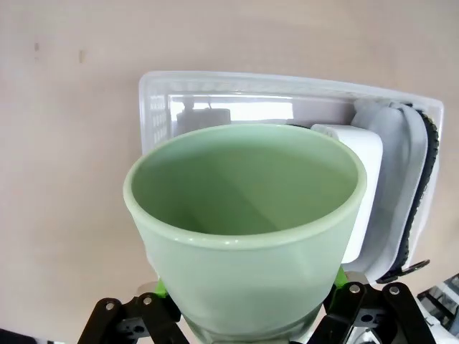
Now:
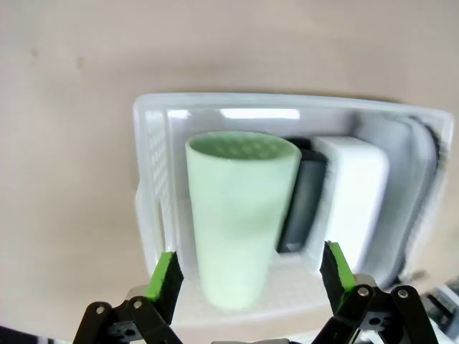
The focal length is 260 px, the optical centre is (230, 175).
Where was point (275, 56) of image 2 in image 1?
[271, 49]
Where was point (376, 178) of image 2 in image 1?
[373, 162]
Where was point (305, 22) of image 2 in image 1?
[300, 16]
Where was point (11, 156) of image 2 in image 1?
[12, 149]
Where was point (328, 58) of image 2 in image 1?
[322, 50]
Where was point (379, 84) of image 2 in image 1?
[373, 75]
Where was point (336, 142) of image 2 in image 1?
[332, 128]
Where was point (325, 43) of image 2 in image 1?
[319, 36]
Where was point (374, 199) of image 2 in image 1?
[371, 183]
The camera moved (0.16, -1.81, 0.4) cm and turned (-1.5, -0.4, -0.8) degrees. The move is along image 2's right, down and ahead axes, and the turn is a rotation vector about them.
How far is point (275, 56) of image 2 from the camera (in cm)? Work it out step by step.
Match in image 1: (271, 49)
Lens distortion: too large to triangulate
Estimated depth ≈ 22.8 cm
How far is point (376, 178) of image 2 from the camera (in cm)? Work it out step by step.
Match in image 1: (373, 162)
Lens distortion: too large to triangulate
Estimated depth ≈ 20.5 cm
